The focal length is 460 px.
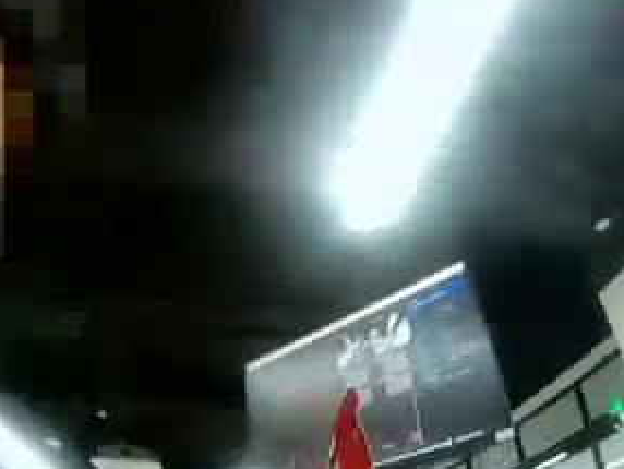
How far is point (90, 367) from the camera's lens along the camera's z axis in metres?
3.144

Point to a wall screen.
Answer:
[363, 380]

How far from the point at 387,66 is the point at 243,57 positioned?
22.44 inches

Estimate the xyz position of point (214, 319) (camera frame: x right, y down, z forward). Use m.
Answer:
(-0.621, 0.526, 2.849)

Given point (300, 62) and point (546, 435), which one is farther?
point (546, 435)

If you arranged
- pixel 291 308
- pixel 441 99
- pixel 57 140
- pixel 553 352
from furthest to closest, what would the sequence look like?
pixel 553 352 > pixel 291 308 > pixel 57 140 > pixel 441 99

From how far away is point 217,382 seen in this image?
3338 mm

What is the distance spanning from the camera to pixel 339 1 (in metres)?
1.587

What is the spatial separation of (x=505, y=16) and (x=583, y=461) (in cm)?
367.4

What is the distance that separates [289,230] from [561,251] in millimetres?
1634

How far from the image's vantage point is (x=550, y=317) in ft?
9.892

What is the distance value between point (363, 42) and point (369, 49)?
3.9 centimetres

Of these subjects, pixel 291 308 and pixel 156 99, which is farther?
pixel 291 308

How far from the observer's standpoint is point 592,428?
320.4 centimetres

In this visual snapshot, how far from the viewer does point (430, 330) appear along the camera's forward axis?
83.8cm

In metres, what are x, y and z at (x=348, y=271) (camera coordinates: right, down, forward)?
(0.205, 0.212, 2.620)

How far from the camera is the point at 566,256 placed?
255.4 centimetres

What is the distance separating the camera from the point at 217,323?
2.874 metres
